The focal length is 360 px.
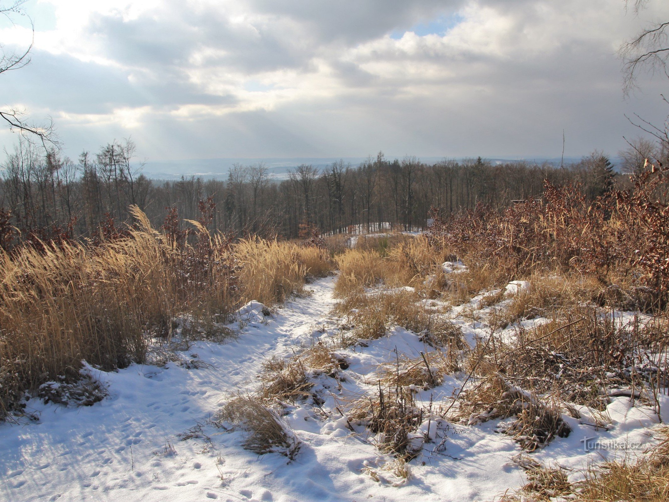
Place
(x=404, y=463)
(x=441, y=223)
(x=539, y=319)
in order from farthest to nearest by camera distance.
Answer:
(x=441, y=223)
(x=539, y=319)
(x=404, y=463)

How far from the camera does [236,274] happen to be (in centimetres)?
631

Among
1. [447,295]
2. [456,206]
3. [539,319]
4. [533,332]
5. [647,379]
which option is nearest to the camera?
[647,379]

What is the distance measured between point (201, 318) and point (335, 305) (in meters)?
2.36

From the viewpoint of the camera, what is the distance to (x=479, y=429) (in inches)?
95.8

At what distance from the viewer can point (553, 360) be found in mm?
2935

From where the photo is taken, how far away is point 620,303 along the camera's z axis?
12.6ft

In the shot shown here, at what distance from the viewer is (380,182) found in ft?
170

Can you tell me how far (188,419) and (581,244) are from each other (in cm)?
530

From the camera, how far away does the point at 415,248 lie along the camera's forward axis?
9378 mm

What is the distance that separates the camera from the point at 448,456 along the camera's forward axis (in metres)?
2.19

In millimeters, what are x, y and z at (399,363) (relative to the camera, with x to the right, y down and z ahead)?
(621, 1063, 3430)

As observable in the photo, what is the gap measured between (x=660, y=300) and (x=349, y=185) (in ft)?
171

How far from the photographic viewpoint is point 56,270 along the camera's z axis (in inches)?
137

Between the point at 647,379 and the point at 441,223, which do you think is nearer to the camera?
the point at 647,379

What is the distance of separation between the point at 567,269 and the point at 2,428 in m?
6.54

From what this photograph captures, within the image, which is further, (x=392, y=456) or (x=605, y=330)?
(x=605, y=330)

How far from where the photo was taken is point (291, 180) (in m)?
53.3

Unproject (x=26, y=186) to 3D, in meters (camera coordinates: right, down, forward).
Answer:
(-18.79, -3.96, 22.19)

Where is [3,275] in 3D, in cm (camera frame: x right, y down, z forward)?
(-307, 23, 337)

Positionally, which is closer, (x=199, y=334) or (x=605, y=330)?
(x=605, y=330)

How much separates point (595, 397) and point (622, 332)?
2.56 ft

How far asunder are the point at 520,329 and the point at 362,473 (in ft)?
6.99
